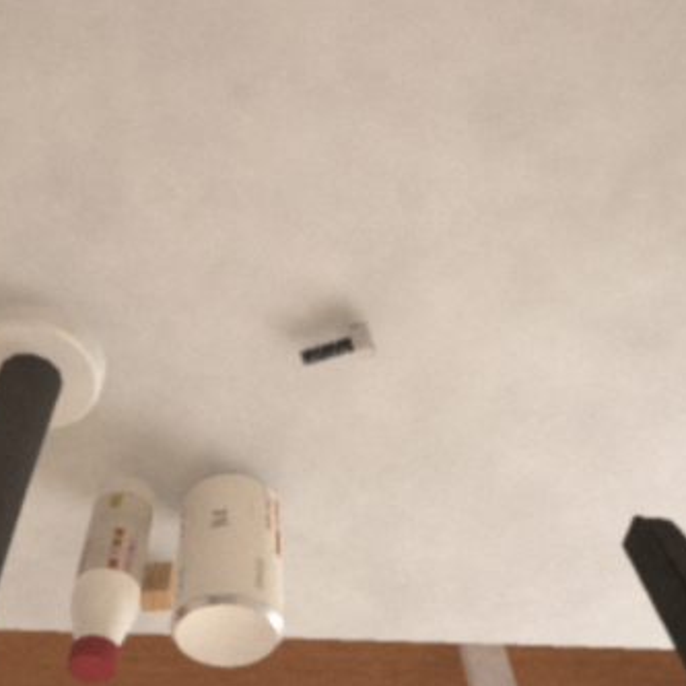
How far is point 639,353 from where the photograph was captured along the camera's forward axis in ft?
1.681

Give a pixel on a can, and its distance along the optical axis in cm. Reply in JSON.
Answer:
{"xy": [229, 571], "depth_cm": 47.1}

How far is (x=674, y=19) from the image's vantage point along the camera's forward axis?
1.259 ft

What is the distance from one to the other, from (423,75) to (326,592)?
43.7 centimetres

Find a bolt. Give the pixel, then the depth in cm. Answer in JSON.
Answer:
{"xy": [343, 347], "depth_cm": 46.7}

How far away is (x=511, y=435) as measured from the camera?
0.547 m

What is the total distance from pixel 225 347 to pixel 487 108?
218mm

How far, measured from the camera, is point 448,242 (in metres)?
0.447

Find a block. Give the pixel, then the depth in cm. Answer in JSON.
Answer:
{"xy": [157, 588], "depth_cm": 57.7}

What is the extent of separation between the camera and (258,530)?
50.8cm

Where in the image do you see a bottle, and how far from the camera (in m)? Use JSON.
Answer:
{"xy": [110, 577], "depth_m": 0.468}

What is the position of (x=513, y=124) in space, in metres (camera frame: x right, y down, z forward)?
(0.093, -0.121, 0.407)

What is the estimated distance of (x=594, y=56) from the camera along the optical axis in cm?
39.0

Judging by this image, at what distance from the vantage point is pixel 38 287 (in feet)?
1.431

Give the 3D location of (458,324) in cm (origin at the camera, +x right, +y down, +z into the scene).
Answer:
(7.3, -1.3, 48.4)

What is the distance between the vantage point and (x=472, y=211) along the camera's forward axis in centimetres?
43.6
